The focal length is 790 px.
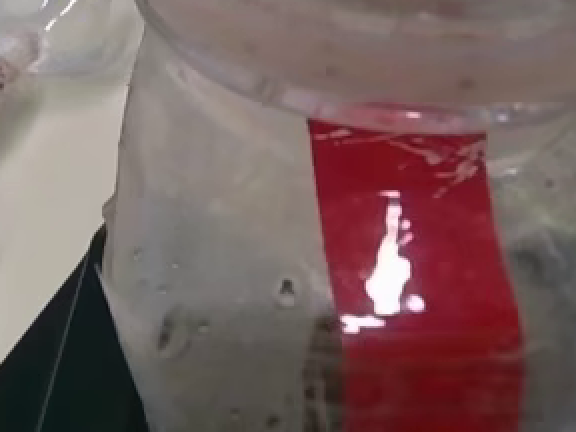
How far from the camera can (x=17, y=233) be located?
9.83 inches

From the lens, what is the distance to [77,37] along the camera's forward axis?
0.292 metres

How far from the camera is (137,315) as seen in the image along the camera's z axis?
0.205 ft

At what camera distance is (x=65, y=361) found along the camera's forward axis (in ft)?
0.210

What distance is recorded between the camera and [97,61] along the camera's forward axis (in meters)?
0.304
